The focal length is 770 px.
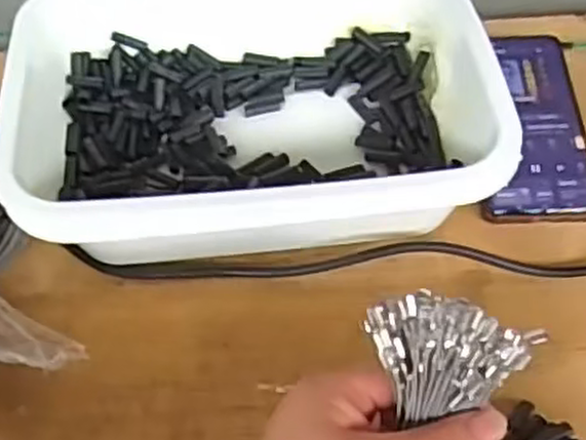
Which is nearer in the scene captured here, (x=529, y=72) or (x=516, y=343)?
(x=516, y=343)

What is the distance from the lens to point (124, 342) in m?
0.449

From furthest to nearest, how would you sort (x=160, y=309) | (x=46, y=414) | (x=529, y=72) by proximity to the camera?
(x=529, y=72)
(x=160, y=309)
(x=46, y=414)

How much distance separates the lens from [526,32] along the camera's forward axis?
0.618m

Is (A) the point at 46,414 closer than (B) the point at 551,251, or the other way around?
(A) the point at 46,414

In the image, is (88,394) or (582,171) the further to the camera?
(582,171)

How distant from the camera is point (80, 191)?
18.63 inches

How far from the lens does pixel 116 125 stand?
518mm

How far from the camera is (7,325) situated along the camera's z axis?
377 mm

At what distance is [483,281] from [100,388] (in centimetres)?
24.1

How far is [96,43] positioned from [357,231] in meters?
0.233

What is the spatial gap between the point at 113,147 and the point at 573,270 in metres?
0.306

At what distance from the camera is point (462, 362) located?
33.7 cm

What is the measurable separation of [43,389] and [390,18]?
34.5 cm

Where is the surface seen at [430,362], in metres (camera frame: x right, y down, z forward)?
(0.061, 0.063, 0.338)

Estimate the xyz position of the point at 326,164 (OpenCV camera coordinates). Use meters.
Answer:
(0.022, -0.036, 0.506)

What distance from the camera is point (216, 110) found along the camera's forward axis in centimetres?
53.6

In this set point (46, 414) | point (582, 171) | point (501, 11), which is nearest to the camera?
point (46, 414)

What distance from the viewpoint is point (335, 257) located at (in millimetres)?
488

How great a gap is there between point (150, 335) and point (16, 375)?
8.0cm

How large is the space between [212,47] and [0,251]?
21.3 cm

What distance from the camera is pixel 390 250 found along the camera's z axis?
487 millimetres

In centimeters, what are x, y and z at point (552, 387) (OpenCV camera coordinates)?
(14.5, 9.4, 42.9)
